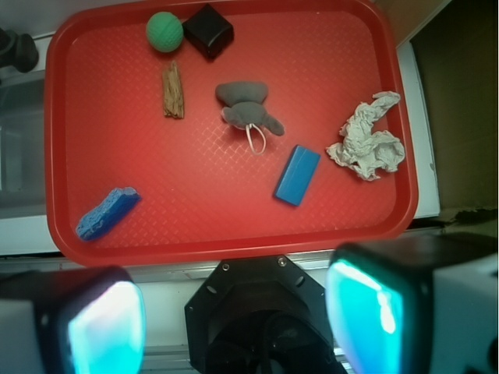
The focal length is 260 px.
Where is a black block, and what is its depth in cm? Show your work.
Pixel: (208, 31)
Endpoints: (192, 15), (224, 47)
Size in pixels = √((224 − 192)² + (47 − 15)²) = 45 px
True size ≈ 4.8 cm
Distance = focal length × true size ÷ size in pixels = 260 × 4.8 ÷ 45 = 27.7 cm
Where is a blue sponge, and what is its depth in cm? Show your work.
Pixel: (108, 213)
Endpoints: (80, 237), (134, 189)
Size in pixels = √((134 − 80)² + (237 − 189)²) = 72 px
True size ≈ 7.9 cm
Distance = focal length × true size ÷ size in pixels = 260 × 7.9 ÷ 72 = 28.5 cm
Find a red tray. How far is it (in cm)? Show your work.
Pixel: (125, 156)
Endpoints: (44, 138), (407, 116)
Size in pixels = √((407 − 44)² + (138 − 116)²) = 364 px
True size ≈ 39.5 cm
Distance = focal length × true size ÷ size in pixels = 260 × 39.5 ÷ 364 = 28.2 cm
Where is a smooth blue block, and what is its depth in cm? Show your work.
Pixel: (296, 175)
Endpoints: (285, 202), (308, 150)
Size in pixels = √((308 − 285)² + (202 − 150)²) = 57 px
True size ≈ 6.0 cm
Distance = focal length × true size ÷ size in pixels = 260 × 6.0 ÷ 57 = 27.4 cm
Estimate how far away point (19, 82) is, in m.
0.294
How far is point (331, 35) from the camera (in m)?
0.289
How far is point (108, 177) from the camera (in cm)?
28.2
